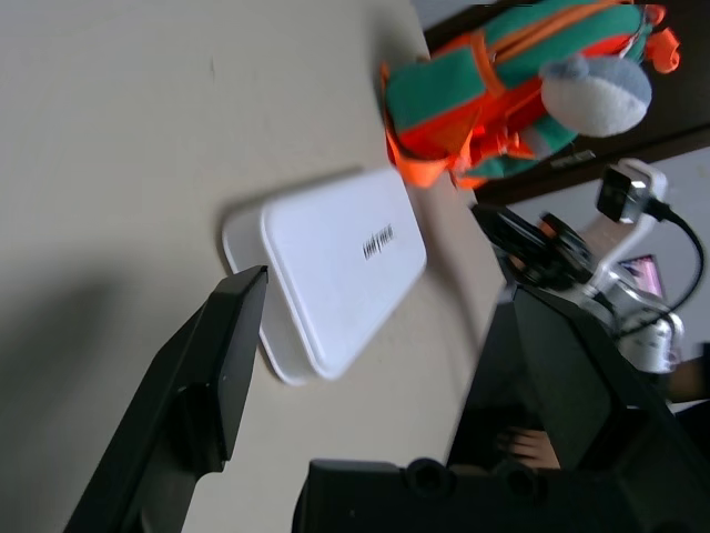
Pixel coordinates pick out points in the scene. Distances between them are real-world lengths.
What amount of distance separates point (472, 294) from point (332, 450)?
0.411 meters

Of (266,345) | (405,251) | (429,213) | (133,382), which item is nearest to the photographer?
(133,382)

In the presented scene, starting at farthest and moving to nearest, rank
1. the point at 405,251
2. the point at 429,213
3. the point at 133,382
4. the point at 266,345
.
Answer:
the point at 429,213 > the point at 405,251 > the point at 266,345 > the point at 133,382

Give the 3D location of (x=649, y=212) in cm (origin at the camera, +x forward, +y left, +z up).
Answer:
(39.1, -26.5, 5.1)

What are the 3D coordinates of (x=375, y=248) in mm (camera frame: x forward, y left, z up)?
(291, -14, 14)

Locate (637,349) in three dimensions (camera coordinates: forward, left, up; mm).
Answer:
(445, -289, -82)

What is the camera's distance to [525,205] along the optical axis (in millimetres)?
2097

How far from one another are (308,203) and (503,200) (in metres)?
2.050

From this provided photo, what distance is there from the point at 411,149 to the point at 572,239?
179mm

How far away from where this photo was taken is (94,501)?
0.197 feet

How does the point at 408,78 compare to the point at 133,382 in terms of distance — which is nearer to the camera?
the point at 133,382

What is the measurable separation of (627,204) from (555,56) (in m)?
0.147

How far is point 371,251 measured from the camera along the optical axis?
282mm

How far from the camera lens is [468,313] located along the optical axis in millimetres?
574

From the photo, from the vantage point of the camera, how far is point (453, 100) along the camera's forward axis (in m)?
0.416

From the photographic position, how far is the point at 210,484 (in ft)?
0.559

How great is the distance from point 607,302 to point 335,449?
0.317 m

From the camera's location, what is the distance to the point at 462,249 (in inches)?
24.49

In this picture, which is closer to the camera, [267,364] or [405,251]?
[267,364]

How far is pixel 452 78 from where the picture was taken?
41.3cm

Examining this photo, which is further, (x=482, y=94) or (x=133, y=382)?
(x=482, y=94)

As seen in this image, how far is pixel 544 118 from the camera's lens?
1.487 ft

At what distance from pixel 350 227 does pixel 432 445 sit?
0.212 metres
